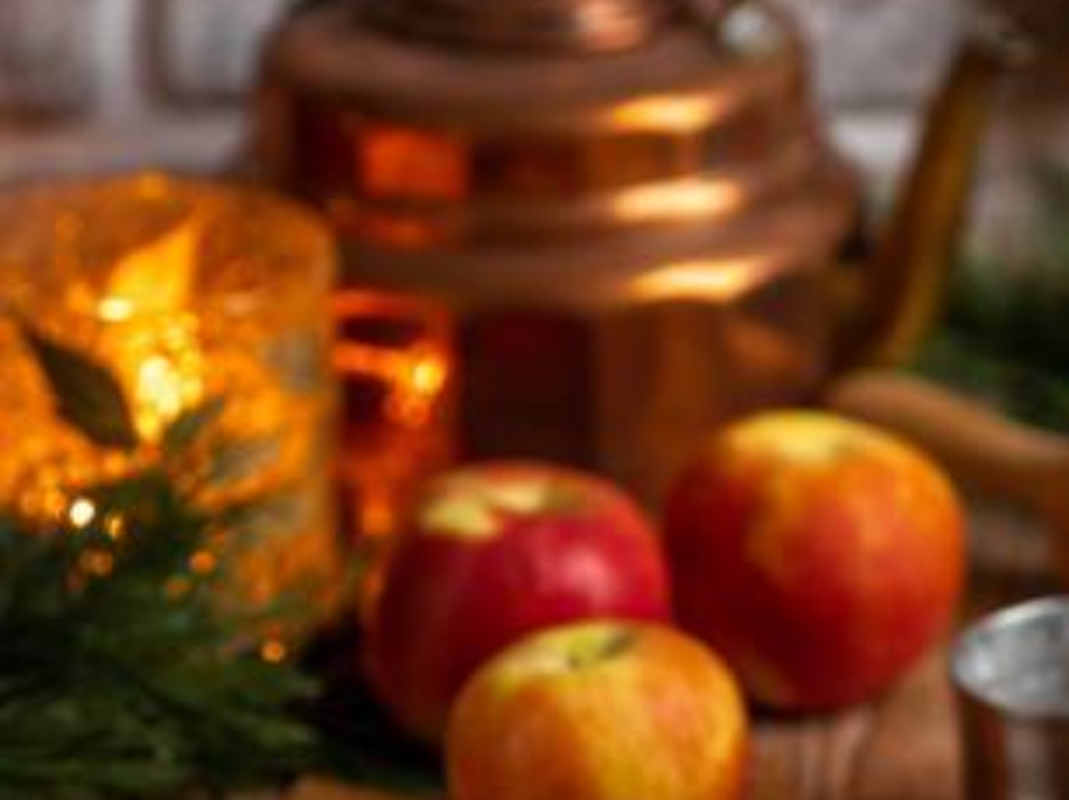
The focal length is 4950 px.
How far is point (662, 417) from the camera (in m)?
1.437
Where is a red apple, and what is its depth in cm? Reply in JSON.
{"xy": [815, 557], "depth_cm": 134.7}
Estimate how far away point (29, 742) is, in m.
1.238
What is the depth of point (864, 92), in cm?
165.9
